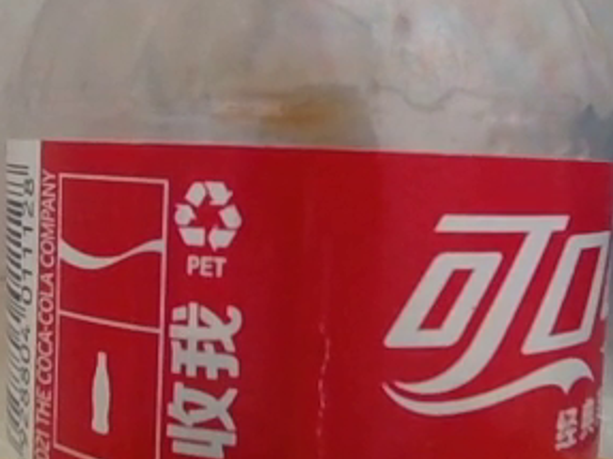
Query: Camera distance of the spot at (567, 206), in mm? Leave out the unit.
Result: 72
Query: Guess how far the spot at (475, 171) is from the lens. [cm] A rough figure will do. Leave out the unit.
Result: 7
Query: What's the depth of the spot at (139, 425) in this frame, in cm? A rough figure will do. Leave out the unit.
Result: 7
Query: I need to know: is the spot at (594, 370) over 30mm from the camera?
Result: Yep.
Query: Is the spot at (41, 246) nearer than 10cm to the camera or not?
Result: Yep.
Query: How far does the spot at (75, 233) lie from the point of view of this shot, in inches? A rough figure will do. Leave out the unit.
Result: 3
